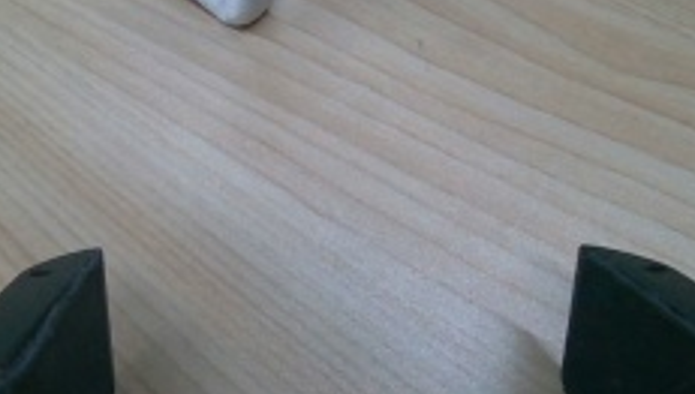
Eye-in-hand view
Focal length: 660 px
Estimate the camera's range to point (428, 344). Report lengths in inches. It's roughly 4 in from the lens.
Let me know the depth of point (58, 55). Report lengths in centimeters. Looks like 14 cm.
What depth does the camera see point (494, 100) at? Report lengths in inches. 5 in.
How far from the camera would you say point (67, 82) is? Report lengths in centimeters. Maybe 13 cm.
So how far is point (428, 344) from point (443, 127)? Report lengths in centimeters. Estimated: 5 cm.
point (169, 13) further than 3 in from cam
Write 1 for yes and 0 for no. 1
